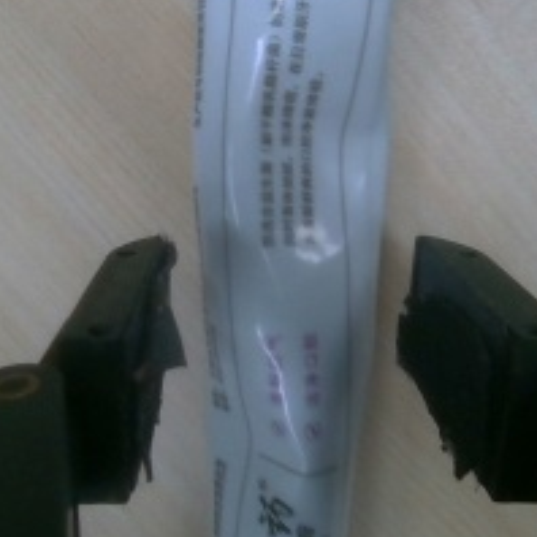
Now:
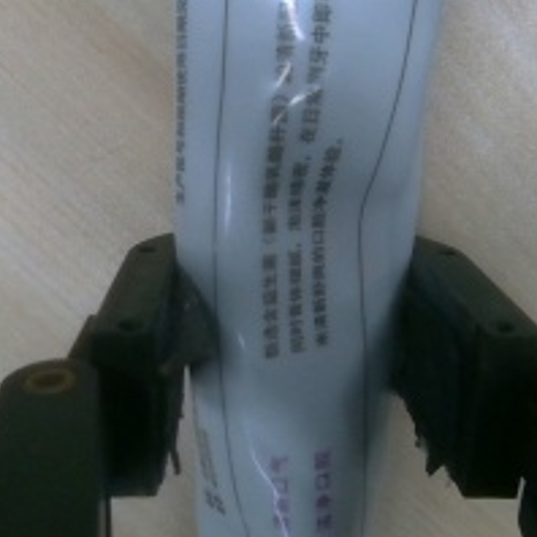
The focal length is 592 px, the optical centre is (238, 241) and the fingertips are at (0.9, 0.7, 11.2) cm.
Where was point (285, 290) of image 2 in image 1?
[280, 193]
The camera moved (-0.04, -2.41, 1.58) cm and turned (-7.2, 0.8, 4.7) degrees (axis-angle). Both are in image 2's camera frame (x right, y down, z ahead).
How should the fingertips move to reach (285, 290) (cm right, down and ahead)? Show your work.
In image 1: (280, 193)
Lens distortion: small
Without the rotation = (280, 193) rotated by (7.2, -0.8, -4.7) degrees = (265, 114)
Disparity in y = 114 − 290 = -176 px
Pixels from centre = 114 − 241 = -127 px
Depth = (focal length × move down − pixels from centre × move ahead) ÷ disparity = (592 × (-2.41) − (-127) × 1.58) ÷ (-176) = (-1426.72 − (-200.66)) ÷ (-176) = -1226.06 ÷ (-176) = 7.0 cm
Right of the camera = (x − centre x) × depth ÷ focal length = (285 − 238) × 7.0 ÷ 592 = 0.6 cm
Down from the camera = (y − centre y) × depth ÷ focal length = (290 − 241) × 7.0 ÷ 592 = 0.6 cm
From the fingertips = (right, down, depth) − fingertips = (0.6, 0.6, 7.0) − (0.9, 0.7, 11.2) = (-0.3, -0.1, -4.2) cm
Is that point where the fingertips would close? maybe
